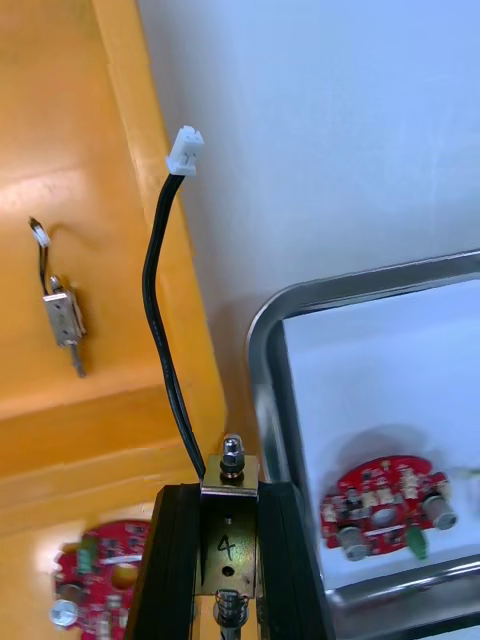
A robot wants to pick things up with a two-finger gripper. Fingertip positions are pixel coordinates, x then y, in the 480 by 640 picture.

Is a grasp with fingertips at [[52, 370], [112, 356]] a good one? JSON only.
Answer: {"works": false, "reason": "slips"}

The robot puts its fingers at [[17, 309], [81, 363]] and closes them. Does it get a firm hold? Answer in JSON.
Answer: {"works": false, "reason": "slips"}

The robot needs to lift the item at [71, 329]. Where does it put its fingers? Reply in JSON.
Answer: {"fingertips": [[42, 337], [104, 324]]}

